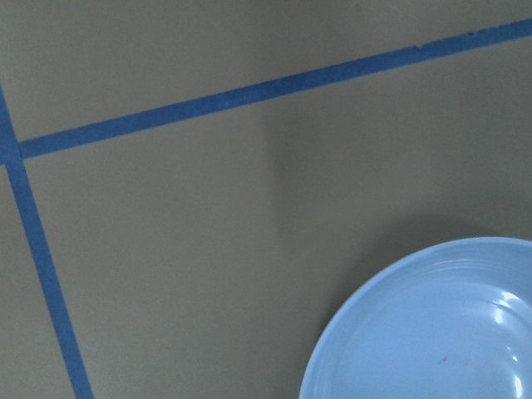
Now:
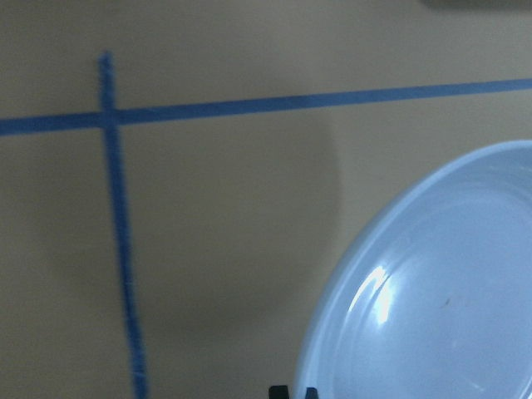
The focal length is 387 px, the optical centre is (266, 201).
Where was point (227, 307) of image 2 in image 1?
out of view
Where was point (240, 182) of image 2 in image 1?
out of view
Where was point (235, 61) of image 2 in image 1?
out of view
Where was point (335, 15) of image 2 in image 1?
out of view
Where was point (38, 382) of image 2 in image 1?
out of view
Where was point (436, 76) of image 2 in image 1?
out of view
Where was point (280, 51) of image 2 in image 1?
out of view
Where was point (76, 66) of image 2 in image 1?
out of view
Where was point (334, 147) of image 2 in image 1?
out of view
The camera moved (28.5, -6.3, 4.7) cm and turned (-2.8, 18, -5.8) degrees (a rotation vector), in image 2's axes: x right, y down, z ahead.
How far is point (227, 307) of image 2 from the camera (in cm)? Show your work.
In image 1: out of view, so can't triangulate
Estimated depth ≈ 28.6 cm
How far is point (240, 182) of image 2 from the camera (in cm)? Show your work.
In image 1: out of view, so can't triangulate
Estimated depth ≈ 27.6 cm
